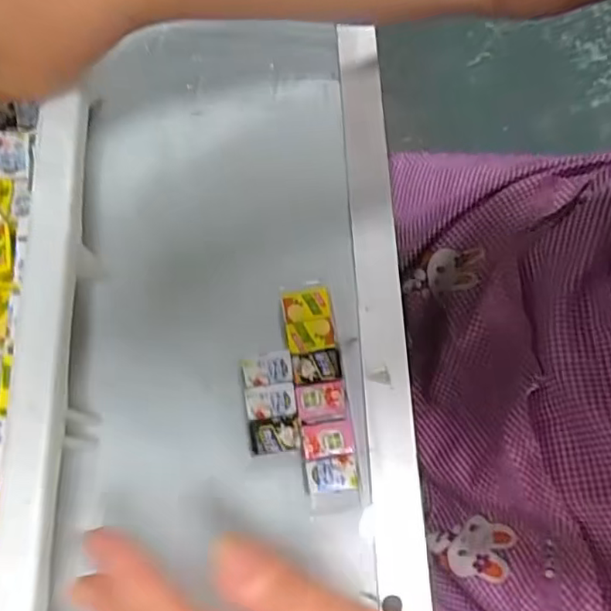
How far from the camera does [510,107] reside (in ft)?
3.65

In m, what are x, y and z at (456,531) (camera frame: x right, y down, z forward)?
(0.098, 0.146, 0.380)

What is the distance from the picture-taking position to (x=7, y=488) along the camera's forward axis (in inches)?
9.64

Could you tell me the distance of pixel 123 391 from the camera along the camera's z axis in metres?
0.31

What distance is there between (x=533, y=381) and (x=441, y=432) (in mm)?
78

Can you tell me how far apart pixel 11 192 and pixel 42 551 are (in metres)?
0.17

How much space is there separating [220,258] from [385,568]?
0.18 m

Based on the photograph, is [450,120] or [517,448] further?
[450,120]

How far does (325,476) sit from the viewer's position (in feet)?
0.96

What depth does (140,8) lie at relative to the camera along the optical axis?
258mm

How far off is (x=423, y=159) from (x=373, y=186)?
0.15 m

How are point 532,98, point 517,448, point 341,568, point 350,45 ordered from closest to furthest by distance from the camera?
1. point 341,568
2. point 517,448
3. point 350,45
4. point 532,98

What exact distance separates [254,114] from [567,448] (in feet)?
0.85

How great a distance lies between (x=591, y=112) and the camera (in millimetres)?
1126

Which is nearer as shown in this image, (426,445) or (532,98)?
(426,445)

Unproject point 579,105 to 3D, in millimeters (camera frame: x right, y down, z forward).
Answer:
(524, -382, 1122)

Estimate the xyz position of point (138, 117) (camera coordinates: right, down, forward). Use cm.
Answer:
(-10.2, -11.5, 36.0)

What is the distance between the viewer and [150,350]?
321mm

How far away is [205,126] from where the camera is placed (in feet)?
1.18

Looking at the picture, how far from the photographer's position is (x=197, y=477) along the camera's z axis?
11.87 inches

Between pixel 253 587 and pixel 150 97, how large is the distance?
0.951ft

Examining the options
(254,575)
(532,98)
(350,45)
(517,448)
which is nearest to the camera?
(254,575)

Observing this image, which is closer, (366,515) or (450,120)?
(366,515)
